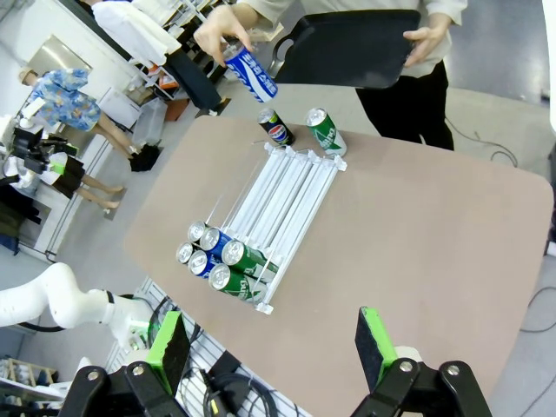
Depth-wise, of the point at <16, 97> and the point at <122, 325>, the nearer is the point at <122, 325>.
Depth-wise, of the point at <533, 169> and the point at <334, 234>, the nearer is the point at <334, 234>.
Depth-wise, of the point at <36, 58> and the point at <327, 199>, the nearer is the point at <327, 199>.
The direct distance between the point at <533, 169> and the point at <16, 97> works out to 4590 millimeters.
